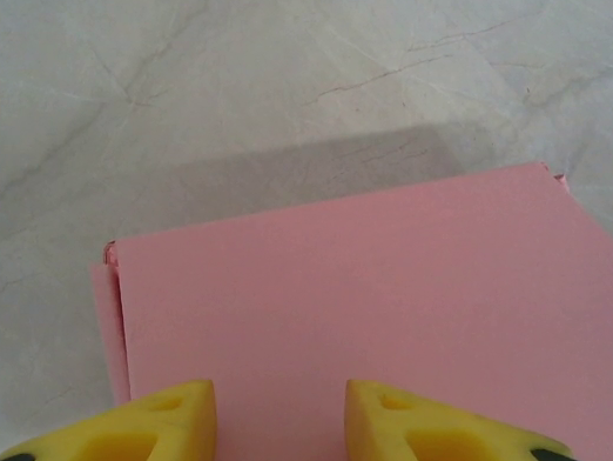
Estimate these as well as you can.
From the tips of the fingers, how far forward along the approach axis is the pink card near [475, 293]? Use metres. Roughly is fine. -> about 0.04 m
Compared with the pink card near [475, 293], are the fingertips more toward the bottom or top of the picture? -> bottom
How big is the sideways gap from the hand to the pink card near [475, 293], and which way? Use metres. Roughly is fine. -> 0.05 m right
